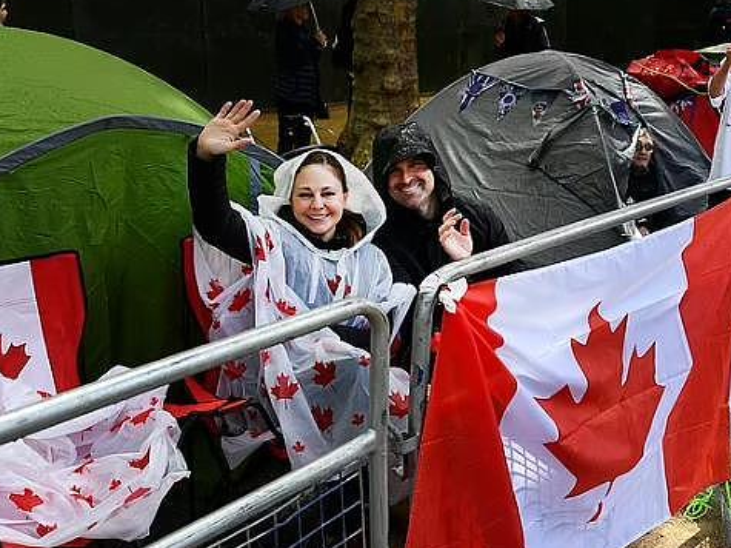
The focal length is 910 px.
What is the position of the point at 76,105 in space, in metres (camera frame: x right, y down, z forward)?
(-1.06, -0.62, 3.45)

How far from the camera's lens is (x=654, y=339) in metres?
2.56

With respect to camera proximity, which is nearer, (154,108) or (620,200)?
(154,108)

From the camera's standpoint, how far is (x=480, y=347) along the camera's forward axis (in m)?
2.04

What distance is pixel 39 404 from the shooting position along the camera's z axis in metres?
1.42

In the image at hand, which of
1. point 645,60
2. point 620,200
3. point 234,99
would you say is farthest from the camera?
point 234,99

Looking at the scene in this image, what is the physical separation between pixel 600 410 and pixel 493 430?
454 mm

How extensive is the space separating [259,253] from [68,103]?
0.97 metres

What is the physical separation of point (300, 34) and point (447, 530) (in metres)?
5.90

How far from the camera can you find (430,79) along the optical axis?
16.4 m

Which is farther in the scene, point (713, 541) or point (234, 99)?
point (234, 99)

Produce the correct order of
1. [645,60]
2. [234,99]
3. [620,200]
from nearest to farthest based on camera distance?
[620,200], [645,60], [234,99]

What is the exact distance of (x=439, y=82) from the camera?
16537 millimetres

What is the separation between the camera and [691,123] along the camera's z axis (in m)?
7.63

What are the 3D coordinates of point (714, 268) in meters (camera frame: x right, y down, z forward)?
(1.10, -0.02, 2.82)

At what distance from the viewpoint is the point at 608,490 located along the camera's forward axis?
2.51m

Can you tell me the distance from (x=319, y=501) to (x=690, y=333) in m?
1.36

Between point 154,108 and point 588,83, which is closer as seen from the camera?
point 154,108

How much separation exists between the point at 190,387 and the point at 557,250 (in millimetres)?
2311

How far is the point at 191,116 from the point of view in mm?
3780

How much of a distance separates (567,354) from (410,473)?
0.61m

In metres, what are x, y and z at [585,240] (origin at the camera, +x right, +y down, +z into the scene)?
(1.21, -0.18, 4.94)

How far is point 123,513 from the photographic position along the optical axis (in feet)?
8.59
